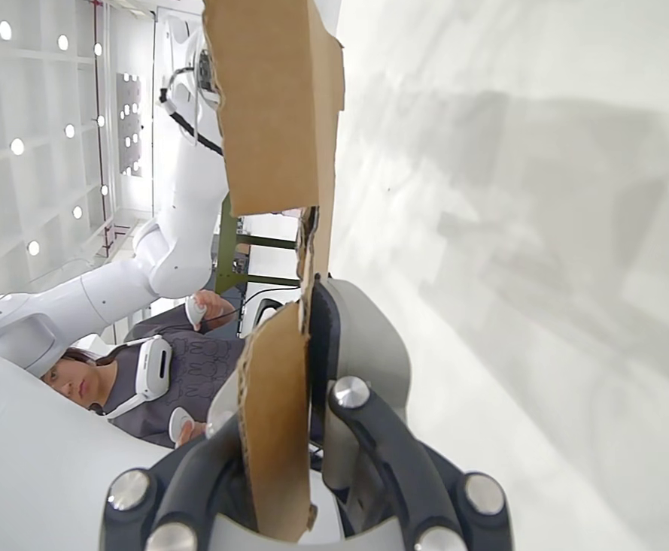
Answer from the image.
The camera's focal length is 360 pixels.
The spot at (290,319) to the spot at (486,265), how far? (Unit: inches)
7.1 in
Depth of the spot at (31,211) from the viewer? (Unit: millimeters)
4854 mm
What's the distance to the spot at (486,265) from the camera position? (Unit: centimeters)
23.5 cm
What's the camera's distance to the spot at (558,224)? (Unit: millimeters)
185 mm
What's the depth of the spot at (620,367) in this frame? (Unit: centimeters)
14.5 cm
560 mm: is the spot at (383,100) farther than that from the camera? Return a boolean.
false
